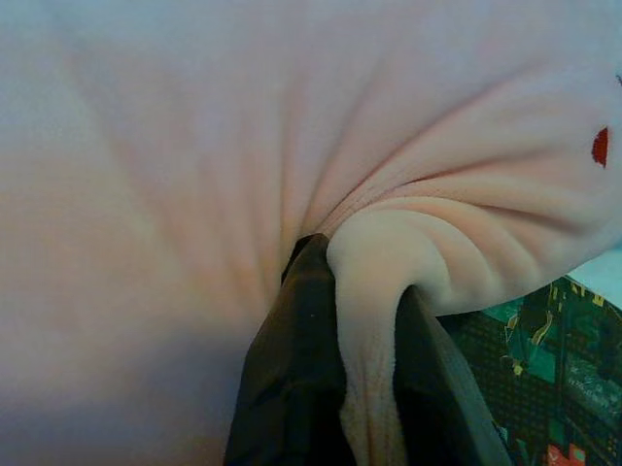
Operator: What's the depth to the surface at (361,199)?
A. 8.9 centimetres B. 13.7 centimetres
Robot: A
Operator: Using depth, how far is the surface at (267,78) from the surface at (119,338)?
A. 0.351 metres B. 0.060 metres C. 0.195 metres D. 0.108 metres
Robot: B
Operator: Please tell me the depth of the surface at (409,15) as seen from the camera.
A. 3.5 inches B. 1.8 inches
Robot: A
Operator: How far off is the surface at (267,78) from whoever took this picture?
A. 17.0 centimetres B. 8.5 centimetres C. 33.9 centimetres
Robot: B
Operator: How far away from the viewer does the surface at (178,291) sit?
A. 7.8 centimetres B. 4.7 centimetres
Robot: A
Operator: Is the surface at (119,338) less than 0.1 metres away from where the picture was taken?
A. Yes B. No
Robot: A
